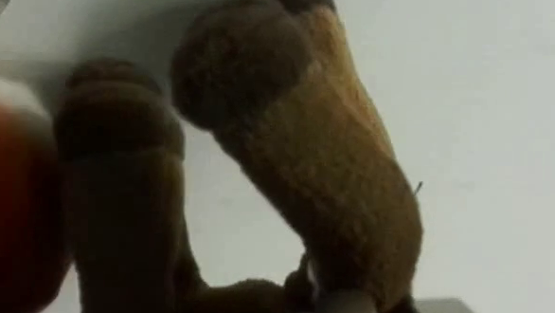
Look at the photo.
The spot at column 356, row 272 is how far from the camera? A rough figure will do. Say it as you would aloud.
Thirteen centimetres.

How far does the camera sit from the spot at column 201, row 192? A rough figure will do. Say it as you would aloud.
Twenty-four centimetres.

How far is it from the spot at column 201, row 192 over to the spot at column 356, row 272? A rough figure will do. Say it as you would aloud.
Twelve centimetres.

Of the spot at column 545, row 211 and the spot at column 368, row 297, is the latter farther from the camera?
No.

Measure the straight-line distance from the spot at column 368, row 297 to the spot at column 545, row 211. A rough figure will do. Say it as you would aloud.
Sixteen centimetres.

Is the spot at column 78, row 37 nearer than 52 centimetres to the camera or not?
Yes.

Not the pixel distance, the real one: how far is the spot at column 78, row 37 from the spot at column 433, row 55? A rough figure will do. Say it as you would aloud.
Eleven centimetres.

